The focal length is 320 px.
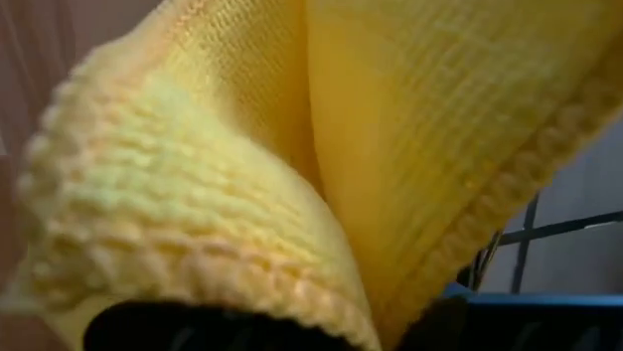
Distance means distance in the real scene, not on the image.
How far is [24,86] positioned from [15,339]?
0.634 ft

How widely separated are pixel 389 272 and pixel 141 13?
0.811 feet

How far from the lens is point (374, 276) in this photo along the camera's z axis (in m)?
0.07

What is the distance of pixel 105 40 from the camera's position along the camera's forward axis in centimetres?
22.3

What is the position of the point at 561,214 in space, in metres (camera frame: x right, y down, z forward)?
(1.429, 0.222, 1.797)

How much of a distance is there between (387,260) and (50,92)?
25.5cm

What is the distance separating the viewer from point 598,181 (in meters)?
1.83

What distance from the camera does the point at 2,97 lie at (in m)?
0.21

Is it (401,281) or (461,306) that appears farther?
(401,281)

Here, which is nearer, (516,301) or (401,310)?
(516,301)

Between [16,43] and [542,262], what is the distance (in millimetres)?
2312

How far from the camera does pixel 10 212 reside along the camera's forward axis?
0.23m

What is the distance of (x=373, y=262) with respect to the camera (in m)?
0.07

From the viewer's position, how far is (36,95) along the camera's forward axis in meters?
0.22

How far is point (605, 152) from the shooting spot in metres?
1.78

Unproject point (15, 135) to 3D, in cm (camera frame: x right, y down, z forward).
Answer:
(-20.1, -2.7, 22.0)

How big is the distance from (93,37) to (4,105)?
0.07 meters

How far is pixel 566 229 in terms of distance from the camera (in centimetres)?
183.8

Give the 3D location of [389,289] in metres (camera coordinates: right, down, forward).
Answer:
(0.016, 0.023, 0.065)

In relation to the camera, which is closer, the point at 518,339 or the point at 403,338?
the point at 518,339

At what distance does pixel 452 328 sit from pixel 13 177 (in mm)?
292
